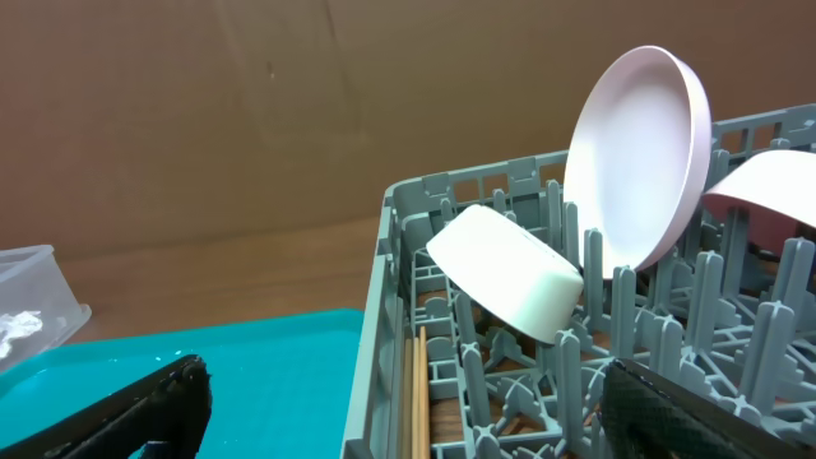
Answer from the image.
The pink-white plate at <639, 157> is located thirty-three centimetres from the end effector's fingertips.
Along where the gripper points, the separation between its tips and the small white cup is fifteen centimetres.
Taken left-right from the claw, the small white cup is located seven centimetres right.
